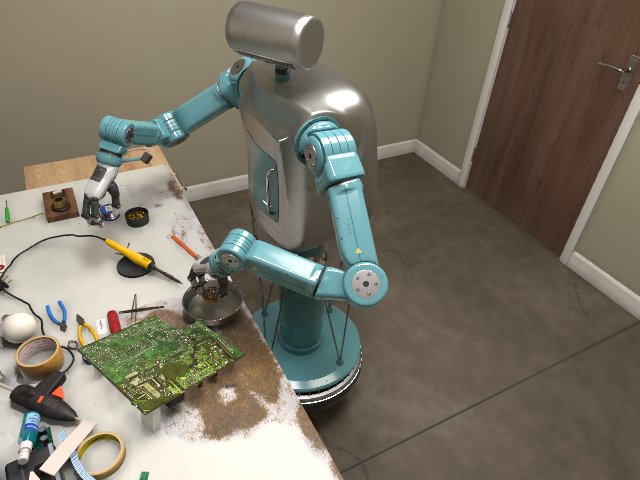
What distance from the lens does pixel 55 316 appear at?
122.1 centimetres

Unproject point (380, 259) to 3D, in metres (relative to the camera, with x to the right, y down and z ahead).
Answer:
(0.322, 0.104, 2.651)

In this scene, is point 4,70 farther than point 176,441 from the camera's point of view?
Yes

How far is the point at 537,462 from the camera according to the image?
179.6 cm

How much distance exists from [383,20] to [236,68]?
1.83 meters

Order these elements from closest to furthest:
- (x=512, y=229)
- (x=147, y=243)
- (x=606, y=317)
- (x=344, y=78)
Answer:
(x=344, y=78) < (x=147, y=243) < (x=606, y=317) < (x=512, y=229)

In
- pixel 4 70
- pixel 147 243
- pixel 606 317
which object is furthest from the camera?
pixel 606 317

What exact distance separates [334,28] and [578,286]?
191.3cm

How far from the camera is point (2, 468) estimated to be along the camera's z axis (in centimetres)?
92.3

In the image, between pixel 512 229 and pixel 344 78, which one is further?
pixel 512 229

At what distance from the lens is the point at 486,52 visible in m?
2.83

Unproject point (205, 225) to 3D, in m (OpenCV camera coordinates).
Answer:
(-0.645, -0.082, 2.804)

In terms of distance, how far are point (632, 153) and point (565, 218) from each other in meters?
0.50

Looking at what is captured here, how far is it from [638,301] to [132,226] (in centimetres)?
228.9

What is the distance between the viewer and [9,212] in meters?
1.53

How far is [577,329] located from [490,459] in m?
0.88

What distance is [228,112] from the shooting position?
2.78m

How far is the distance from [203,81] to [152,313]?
1.72 meters

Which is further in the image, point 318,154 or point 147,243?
point 147,243

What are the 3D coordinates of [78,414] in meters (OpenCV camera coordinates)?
(-0.494, 0.357, 1.017)

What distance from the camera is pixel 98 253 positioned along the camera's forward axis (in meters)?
1.41

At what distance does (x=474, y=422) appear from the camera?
6.266ft

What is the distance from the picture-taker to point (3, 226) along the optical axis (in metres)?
1.48
